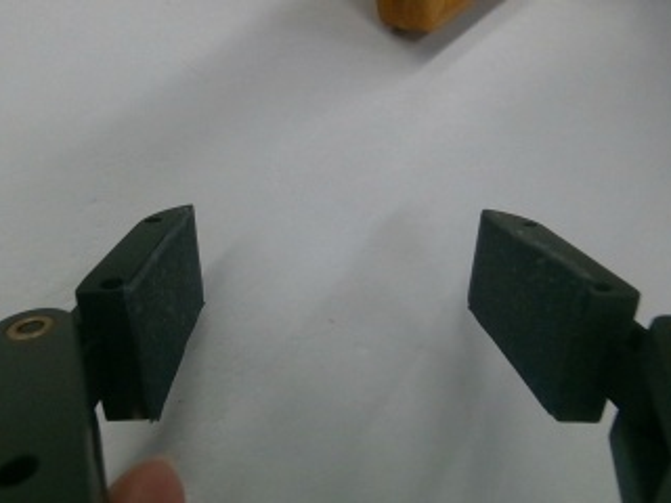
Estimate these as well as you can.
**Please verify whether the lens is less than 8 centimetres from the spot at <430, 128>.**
no

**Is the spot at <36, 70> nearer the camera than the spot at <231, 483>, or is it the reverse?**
the spot at <231, 483>

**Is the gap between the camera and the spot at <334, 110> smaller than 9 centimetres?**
no

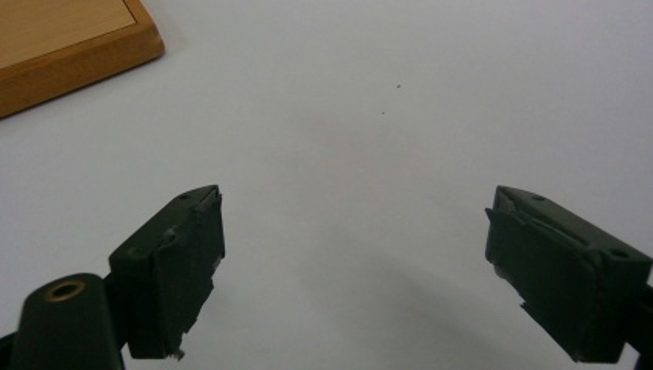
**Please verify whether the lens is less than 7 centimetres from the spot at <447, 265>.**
no

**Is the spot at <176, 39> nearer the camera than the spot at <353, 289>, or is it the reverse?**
the spot at <353, 289>

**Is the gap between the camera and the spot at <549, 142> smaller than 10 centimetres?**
no

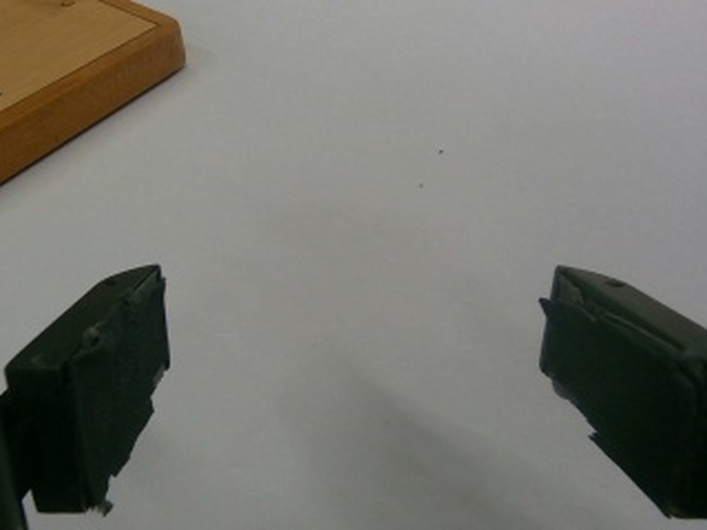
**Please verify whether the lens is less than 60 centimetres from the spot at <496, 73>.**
yes

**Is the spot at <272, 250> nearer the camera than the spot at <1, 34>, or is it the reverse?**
the spot at <272, 250>

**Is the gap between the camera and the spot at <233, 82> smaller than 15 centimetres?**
no

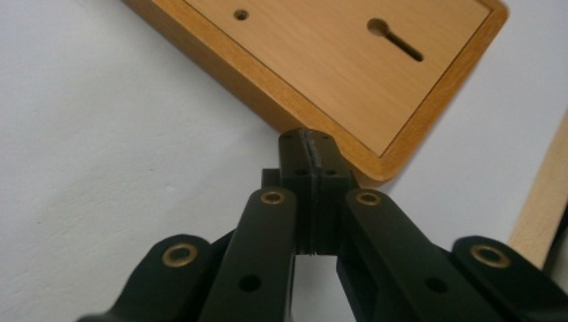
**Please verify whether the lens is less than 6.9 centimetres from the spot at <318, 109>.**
no

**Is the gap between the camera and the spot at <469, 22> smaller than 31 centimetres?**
yes

